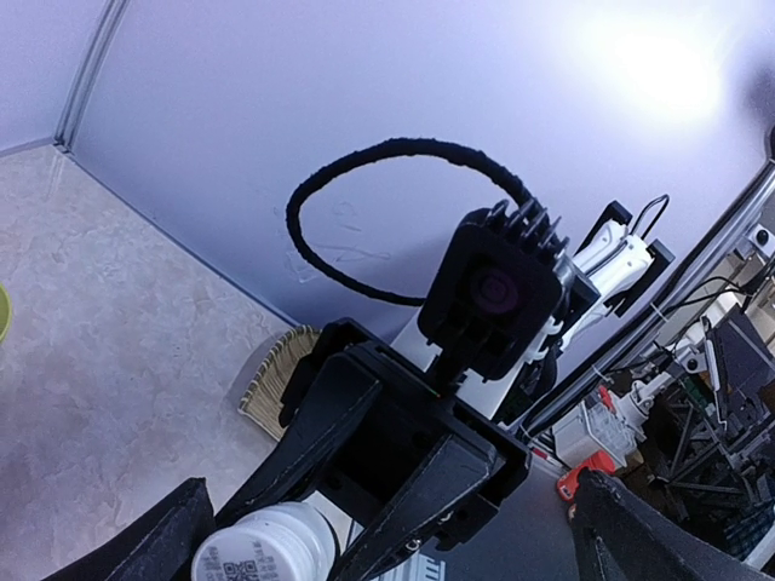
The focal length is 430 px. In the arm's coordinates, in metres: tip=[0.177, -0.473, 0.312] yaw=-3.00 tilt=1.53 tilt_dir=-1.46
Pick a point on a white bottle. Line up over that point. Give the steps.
White bottle: at (283, 541)
Going straight down, the gripper lands at: (342, 539)
Error right in the image: about -0.022 m
Error up in the image: about -0.014 m
Image right, in the arm's axes = (cos(yaw), sin(yaw)) = (cos(-3.00), sin(-3.00)) = (-0.990, -0.141)
Image up, in the arm's axes = (-sin(yaw), cos(yaw)) = (0.141, -0.990)
Move = error right * image right + error up * image up = -0.022 * (-0.990, -0.141) + (-0.014) * (0.141, -0.990) = (0.020, 0.017) m
New position = tip + move = (0.177, -0.473) + (0.020, 0.017) = (0.197, -0.456) m
Distance to move = sqrt(0.020^2 + 0.017^2) = 0.026 m
Lined up to begin with (within 0.02 m)? 0.026 >= 0.02, so no
